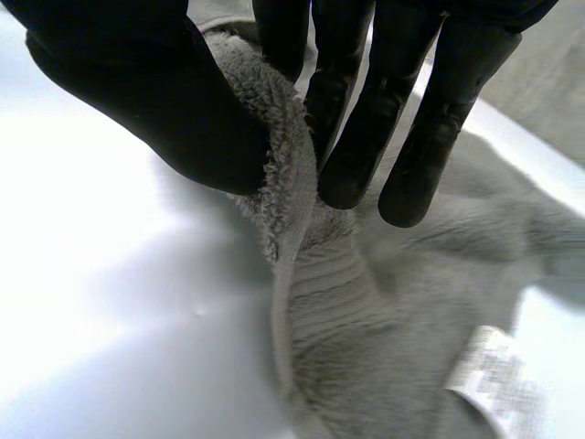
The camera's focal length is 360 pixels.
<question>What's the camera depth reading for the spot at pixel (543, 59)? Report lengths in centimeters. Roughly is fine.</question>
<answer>54</answer>
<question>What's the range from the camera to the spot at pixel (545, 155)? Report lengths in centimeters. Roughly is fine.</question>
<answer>51</answer>
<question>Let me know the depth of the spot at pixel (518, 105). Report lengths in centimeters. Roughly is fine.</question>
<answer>57</answer>
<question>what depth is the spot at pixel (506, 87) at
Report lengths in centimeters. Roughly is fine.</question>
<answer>58</answer>
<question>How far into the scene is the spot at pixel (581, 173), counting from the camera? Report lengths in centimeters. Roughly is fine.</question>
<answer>51</answer>
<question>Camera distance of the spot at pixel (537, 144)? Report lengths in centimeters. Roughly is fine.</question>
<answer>54</answer>
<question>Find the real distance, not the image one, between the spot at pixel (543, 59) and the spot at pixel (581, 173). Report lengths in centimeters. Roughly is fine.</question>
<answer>18</answer>
